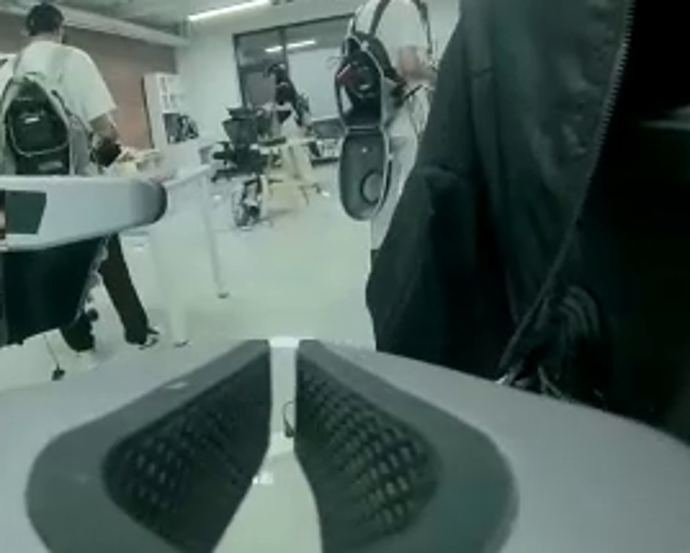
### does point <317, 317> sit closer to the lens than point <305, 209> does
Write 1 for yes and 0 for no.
1

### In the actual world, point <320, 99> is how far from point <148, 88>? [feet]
8.7ft

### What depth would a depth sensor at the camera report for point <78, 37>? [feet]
11.3ft

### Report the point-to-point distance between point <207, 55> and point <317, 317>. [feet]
15.1ft

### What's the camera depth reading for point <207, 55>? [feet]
15.4ft

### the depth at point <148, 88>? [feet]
15.8ft

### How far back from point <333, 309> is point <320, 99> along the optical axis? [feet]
8.9ft

